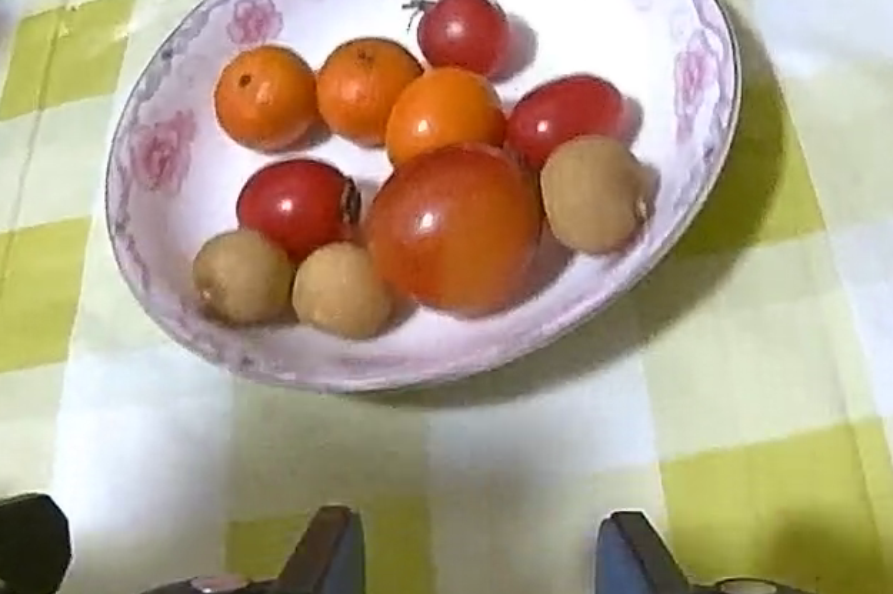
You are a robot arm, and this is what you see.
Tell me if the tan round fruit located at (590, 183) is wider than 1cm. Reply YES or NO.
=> YES
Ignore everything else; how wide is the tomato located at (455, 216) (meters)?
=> Width-wise, the tomato located at (455, 216) comes in at 0.042m.
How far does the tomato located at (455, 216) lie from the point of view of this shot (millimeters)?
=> In camera coordinates, the tomato located at (455, 216) has a depth of 250mm.
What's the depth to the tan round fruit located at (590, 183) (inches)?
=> The distance from the camera to the tan round fruit located at (590, 183) is 10.0in.
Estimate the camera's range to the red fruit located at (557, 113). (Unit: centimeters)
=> Relative to the camera, the red fruit located at (557, 113) sits at a depth of 27.7cm.
